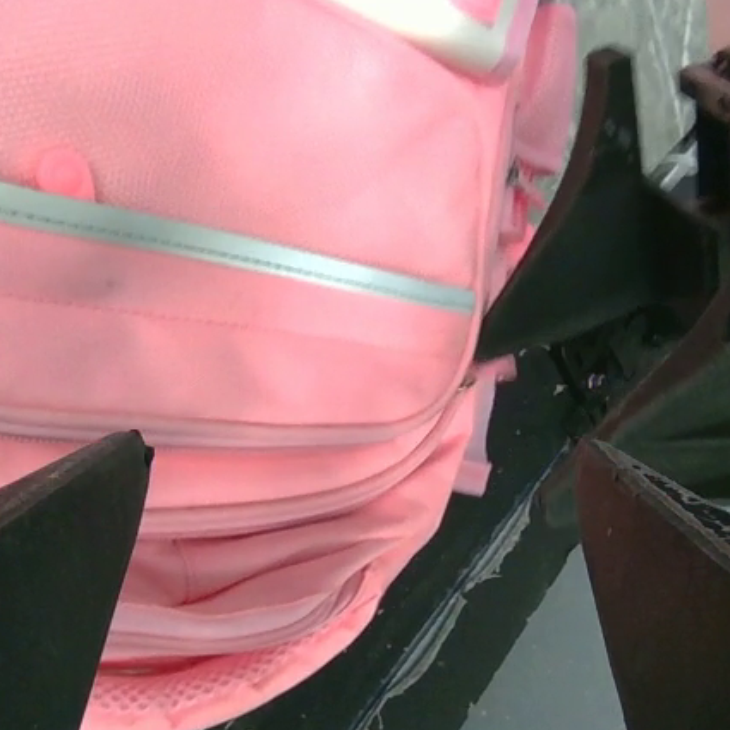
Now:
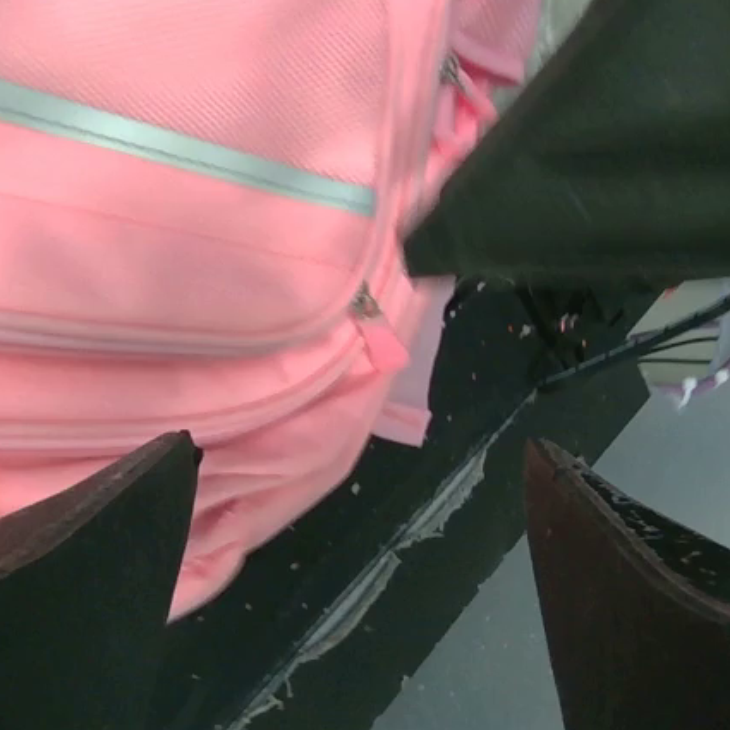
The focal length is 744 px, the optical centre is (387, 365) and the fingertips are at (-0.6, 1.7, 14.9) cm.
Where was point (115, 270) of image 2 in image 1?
[286, 377]
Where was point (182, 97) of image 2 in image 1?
[334, 227]
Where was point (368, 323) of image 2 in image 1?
[456, 399]
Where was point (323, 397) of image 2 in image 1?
[424, 463]
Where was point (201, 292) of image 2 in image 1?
[351, 390]
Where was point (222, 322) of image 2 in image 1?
[367, 413]
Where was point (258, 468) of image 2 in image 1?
[386, 531]
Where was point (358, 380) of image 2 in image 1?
[447, 445]
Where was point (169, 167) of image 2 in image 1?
[326, 287]
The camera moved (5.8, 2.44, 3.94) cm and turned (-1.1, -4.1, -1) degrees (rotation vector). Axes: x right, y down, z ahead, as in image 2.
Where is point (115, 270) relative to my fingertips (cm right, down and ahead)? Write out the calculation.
In image 1: (286, 377)
Lens distortion: small
Corrected for the turn = (286, 377) rotated by (1.1, 4.1, 1) degrees = (340, 361)
Disparity in x = 340 − 115 = 225 px
Pixels from centre = 340 − 387 = -47 px
Depth = (focal length × move right − pixels from centre × move ahead) ÷ disparity = (744 × 5.8 − (-47) × 3.94) ÷ 225 = (4315.2 − (-185.18)) ÷ 225 = 4500.38 ÷ 225 = 20.0 cm
Right of the camera = (x − centre x) × depth ÷ focal length = (115 − 387) × 20.0 ÷ 744 = -7.3 cm
Down from the camera = (y − centre y) × depth ÷ focal length = (270 − 365) × 20.0 ÷ 744 = -2.6 cm
Offset = (right, down, depth) − fingertips = (-7.3, -2.6, 20.0) − (-0.6, 1.7, 14.9) = (-6.7, -4.3, 5.1) cm
Between the fingers? no
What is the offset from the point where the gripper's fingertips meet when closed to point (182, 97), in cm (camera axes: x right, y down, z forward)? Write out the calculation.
In image 1: (334, 227)
Lens distortion: small
Corrected for the turn = (334, 227) rotated by (1.1, 4.1, 1) degrees = (390, 212)
Disparity in x = 390 − 182 = 208 px
Pixels from centre = 390 − 387 = 3 px
Depth = (focal length × move right − pixels from centre × move ahead) ÷ disparity = (744 × 5.8 − 3 × 3.94) ÷ 208 = (4315.2 − 11.82) ÷ 208 = 4303.38 ÷ 208 = 20.7 cm
Right of the camera = (x − centre x) × depth ÷ focal length = (182 − 387) × 20.7 ÷ 744 = -5.7 cm
Down from the camera = (y − centre y) × depth ÷ focal length = (97 − 365) × 20.7 ÷ 744 = -7.5 cm
Offset = (right, down, depth) − fingertips = (-5.7, -7.5, 20.7) − (-0.6, 1.7, 14.9) = (-5.1, -9.2, 5.8) cm
Between the fingers? no
